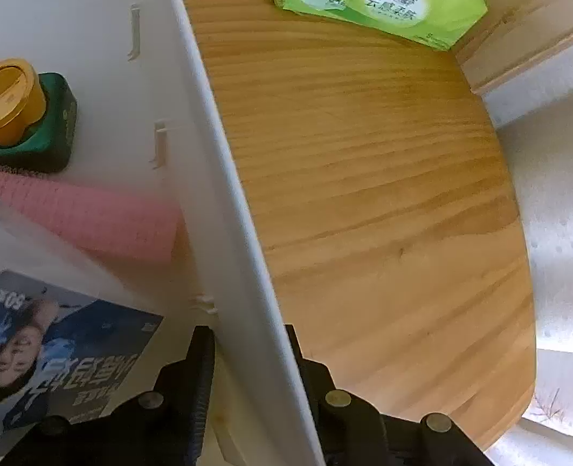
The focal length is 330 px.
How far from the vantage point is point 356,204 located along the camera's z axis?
16.2 cm

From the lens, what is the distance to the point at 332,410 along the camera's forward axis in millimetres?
72

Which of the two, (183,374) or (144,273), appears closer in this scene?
(183,374)

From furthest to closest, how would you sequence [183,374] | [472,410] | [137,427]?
[472,410] > [183,374] > [137,427]

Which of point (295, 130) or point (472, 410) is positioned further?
point (472, 410)

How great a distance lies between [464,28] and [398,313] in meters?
0.195

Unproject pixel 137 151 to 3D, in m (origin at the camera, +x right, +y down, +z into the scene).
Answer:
(-0.061, -0.035, 0.127)

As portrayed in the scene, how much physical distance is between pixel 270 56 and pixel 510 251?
20.6 cm

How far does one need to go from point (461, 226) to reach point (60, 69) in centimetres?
23.9

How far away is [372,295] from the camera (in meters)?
0.159

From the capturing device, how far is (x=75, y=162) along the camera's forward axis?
0.118 m

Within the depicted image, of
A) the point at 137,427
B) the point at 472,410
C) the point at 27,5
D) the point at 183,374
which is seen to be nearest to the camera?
the point at 137,427

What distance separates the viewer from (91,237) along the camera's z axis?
9.9 centimetres

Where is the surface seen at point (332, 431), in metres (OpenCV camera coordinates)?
(0.012, 0.047, 0.070)

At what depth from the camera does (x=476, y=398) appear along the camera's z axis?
180mm

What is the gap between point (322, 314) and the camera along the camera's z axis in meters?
0.149

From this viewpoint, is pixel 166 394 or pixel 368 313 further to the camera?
pixel 368 313

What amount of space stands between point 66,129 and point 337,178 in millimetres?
124

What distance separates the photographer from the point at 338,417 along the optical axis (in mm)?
70

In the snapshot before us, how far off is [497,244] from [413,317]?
9.4 centimetres

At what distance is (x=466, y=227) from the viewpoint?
0.189 m

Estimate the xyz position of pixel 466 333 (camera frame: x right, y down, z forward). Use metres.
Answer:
(0.114, 0.060, 0.180)

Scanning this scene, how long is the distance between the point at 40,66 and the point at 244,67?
105 millimetres
